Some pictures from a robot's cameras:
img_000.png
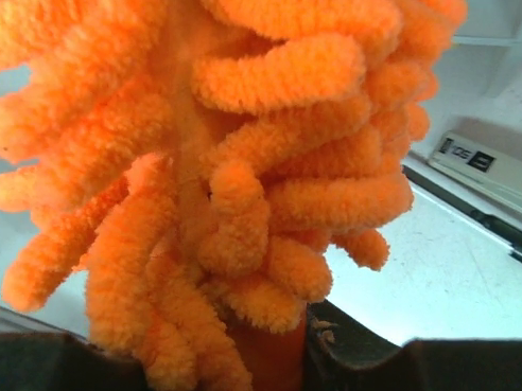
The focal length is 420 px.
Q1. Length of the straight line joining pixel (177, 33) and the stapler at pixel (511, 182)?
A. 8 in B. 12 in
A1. B.

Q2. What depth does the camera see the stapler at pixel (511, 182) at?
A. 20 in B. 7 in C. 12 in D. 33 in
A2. C.

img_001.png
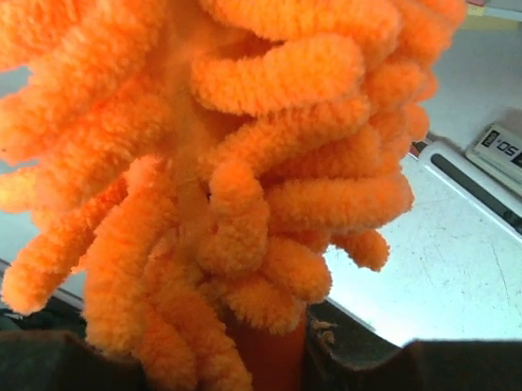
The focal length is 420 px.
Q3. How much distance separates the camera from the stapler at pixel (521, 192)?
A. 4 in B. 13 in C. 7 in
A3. B.

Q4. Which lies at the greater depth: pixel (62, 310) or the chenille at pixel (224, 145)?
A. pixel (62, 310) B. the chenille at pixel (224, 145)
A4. A.

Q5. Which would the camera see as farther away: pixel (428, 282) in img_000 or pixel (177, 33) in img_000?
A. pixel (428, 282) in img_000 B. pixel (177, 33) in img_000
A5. A.

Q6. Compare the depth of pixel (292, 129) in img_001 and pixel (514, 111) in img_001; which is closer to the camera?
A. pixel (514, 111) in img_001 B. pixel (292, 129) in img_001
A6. B.

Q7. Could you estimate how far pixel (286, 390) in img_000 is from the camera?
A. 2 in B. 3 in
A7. B.

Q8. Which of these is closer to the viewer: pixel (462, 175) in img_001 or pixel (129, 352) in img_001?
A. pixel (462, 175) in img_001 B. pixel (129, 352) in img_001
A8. B.

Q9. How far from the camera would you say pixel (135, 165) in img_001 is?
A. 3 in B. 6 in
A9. A.

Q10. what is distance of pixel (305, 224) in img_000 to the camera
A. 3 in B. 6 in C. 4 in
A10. A.

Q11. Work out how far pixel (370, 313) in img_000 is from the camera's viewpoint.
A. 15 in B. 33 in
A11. A.

